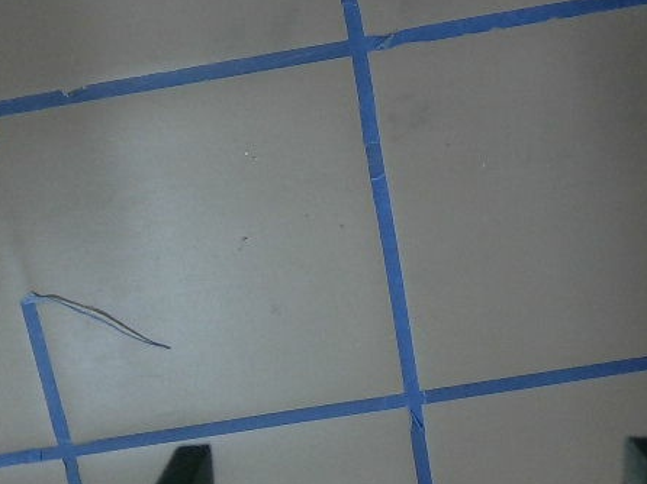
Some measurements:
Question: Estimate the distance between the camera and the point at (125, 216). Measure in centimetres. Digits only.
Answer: 45.3

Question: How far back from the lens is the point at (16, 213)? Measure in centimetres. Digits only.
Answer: 45.7

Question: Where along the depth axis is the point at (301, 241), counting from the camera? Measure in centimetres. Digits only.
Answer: 45.0

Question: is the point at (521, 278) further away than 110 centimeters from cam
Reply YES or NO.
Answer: NO

